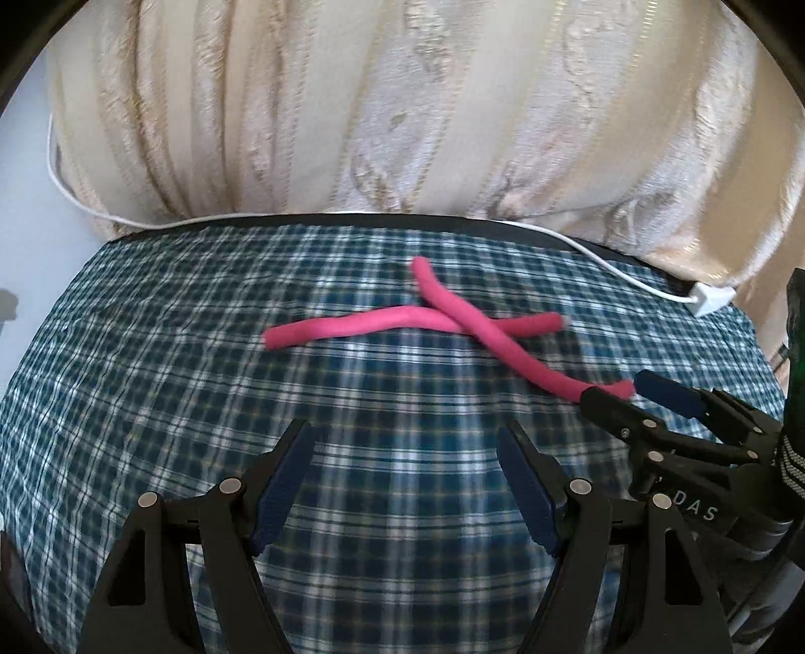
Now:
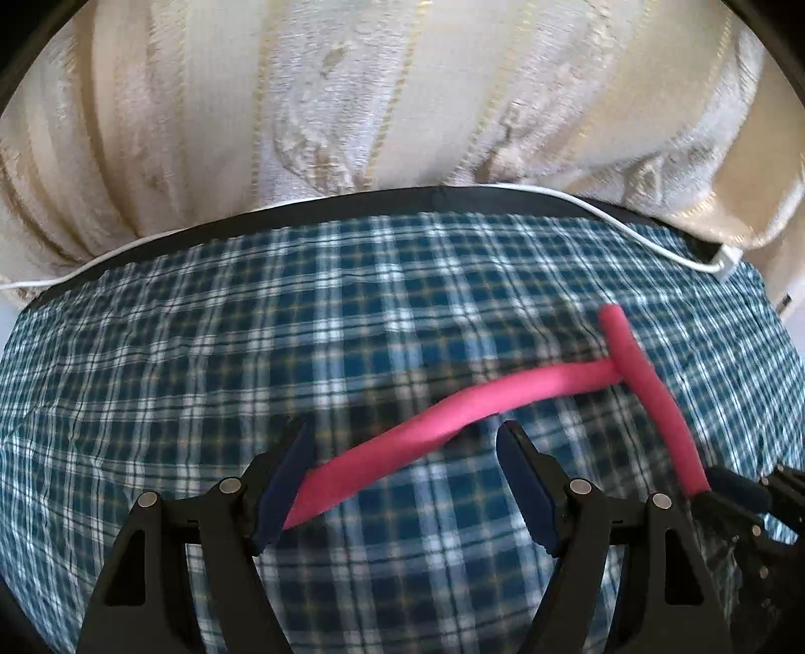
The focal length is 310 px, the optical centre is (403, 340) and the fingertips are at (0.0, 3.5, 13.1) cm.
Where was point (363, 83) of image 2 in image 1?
[415, 138]
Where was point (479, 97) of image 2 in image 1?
[489, 156]
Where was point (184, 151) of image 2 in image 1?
[290, 160]
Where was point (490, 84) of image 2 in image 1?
[497, 147]
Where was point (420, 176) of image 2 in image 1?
[447, 208]
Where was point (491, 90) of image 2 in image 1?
[497, 151]
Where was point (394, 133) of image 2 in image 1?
[431, 175]
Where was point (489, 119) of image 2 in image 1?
[494, 172]
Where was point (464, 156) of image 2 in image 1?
[477, 197]
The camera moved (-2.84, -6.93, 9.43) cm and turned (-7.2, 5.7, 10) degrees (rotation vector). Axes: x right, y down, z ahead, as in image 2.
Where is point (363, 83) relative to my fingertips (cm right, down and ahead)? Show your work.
Match in image 1: (415, 138)
Lens distortion: too large to triangulate
Depth ≈ 15.9 cm
Right of the camera ≈ -2.8 cm
Down from the camera ≈ -17.9 cm
From the fingertips = (right, down, depth) − fingertips = (-2.8, -17.9, 15.9) − (0.0, 3.5, 13.1) = (-2.8, -21.4, 2.8) cm
Would the fingertips close on that exact spot? no
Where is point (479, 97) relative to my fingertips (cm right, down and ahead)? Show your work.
Match in image 1: (489, 156)
Lens distortion: too large to triangulate
Depth ≈ 17.2 cm
Right of the camera ≈ 5.6 cm
Down from the camera ≈ -18.0 cm
From the fingertips = (right, down, depth) − fingertips = (5.6, -18.0, 17.2) − (0.0, 3.5, 13.1) = (5.6, -21.5, 4.1) cm
Would the fingertips close on that exact spot? no
